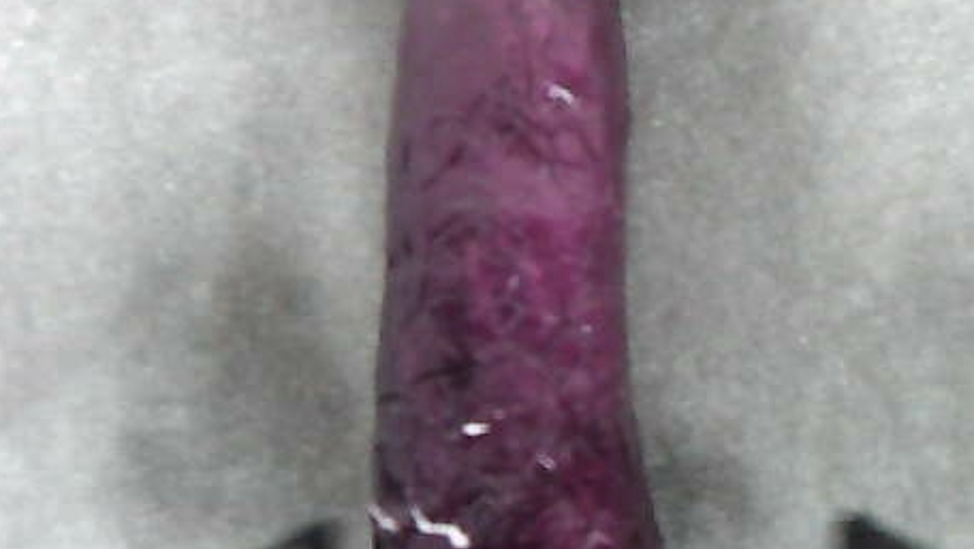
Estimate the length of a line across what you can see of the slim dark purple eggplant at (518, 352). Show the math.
Real span ~ 3.3 cm
Edge pixels: (378, 364), (625, 344)
Span in pixels = sqrt((625 - 378)**2 + (364 - 344)**2) = 248 px
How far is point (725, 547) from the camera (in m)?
0.156
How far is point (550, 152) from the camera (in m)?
0.128
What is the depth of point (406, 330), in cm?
12.5
